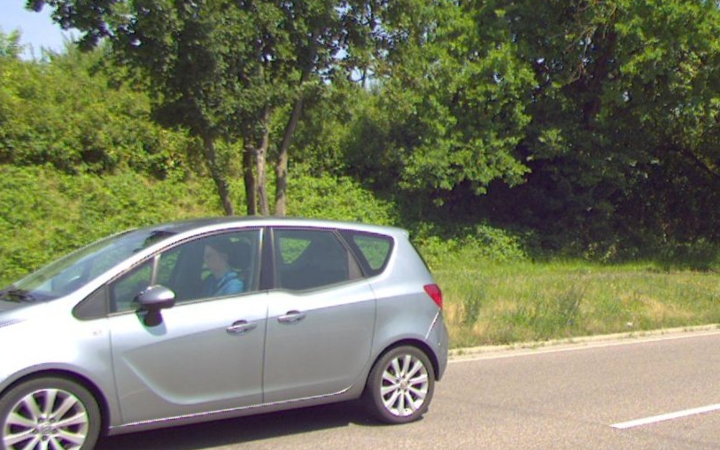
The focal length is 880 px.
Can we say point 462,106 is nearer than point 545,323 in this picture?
No

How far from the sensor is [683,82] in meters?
23.8

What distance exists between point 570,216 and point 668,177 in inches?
465

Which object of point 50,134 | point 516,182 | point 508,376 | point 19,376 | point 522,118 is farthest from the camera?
point 516,182

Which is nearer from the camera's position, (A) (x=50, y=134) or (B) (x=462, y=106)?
(A) (x=50, y=134)

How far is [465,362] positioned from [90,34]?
19.9ft

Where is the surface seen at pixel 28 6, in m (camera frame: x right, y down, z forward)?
(-4.00, -2.58, 11.49)

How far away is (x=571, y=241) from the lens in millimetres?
26255

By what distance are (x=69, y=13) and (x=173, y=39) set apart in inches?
51.1

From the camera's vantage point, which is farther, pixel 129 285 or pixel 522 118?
pixel 522 118

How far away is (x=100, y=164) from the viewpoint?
75.1 ft

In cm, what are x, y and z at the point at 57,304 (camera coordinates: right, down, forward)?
(-183, 47, 570)

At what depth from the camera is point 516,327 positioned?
12.0 metres

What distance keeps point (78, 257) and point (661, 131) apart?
27.1 m

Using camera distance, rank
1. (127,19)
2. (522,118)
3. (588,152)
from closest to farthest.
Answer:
(127,19) < (522,118) < (588,152)

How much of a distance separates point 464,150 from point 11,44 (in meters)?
12.3

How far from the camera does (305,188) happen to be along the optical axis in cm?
2452

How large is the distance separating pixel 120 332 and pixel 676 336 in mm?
9154

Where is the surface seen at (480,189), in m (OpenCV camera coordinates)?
(3.26, -0.93, 23.35)

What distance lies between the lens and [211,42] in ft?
36.7

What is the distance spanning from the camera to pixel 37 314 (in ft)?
18.4

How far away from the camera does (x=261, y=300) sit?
6.32 metres

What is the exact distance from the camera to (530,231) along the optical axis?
25.5 m
